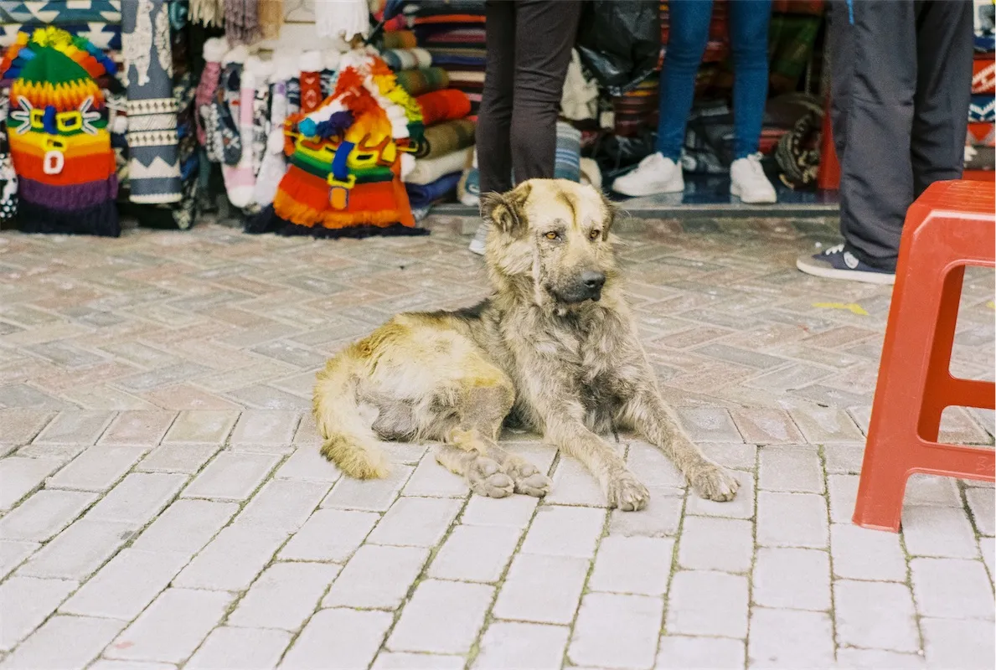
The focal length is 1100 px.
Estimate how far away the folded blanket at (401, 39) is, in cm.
683.2
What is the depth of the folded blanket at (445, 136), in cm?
685.5
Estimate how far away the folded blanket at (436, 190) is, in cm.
677.0
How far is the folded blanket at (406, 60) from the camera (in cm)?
667.2
